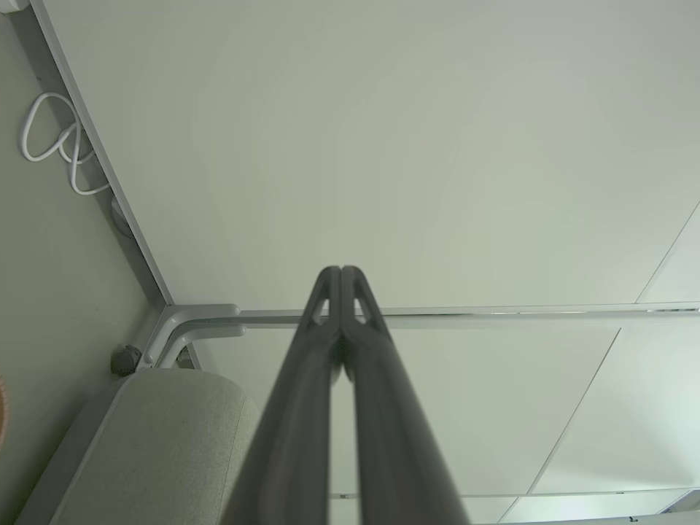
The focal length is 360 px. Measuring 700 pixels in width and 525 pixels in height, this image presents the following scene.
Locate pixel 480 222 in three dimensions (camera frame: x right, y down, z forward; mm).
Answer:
(276, -86, 747)

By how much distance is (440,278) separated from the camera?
2.776 feet

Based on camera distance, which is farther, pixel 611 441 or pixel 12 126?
pixel 611 441

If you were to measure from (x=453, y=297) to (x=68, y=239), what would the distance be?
2.747 feet

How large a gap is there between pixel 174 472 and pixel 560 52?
882mm

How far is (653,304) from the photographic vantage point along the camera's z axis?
0.90 meters

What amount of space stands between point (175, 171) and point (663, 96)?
2.935ft

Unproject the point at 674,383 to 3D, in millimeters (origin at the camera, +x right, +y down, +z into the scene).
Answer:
(1004, 377, 1064)

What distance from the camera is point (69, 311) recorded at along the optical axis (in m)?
0.67

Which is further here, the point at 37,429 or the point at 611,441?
the point at 611,441

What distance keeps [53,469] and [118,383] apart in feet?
0.52

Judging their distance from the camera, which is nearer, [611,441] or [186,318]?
[186,318]

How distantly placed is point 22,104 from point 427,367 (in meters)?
1.08

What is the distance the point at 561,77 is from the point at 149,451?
0.89 meters

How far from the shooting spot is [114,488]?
503mm

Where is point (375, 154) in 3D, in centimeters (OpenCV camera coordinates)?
(4.9, -20.3, 65.9)

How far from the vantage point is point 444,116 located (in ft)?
2.01

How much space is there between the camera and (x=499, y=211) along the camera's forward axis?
2.397 ft

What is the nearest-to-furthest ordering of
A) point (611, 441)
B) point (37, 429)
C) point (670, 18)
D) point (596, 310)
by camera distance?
point (670, 18), point (37, 429), point (596, 310), point (611, 441)

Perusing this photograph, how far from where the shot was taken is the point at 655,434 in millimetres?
1257

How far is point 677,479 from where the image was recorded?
58.95 inches

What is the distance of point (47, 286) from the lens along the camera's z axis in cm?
61.5

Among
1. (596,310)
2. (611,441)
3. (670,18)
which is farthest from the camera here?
(611,441)
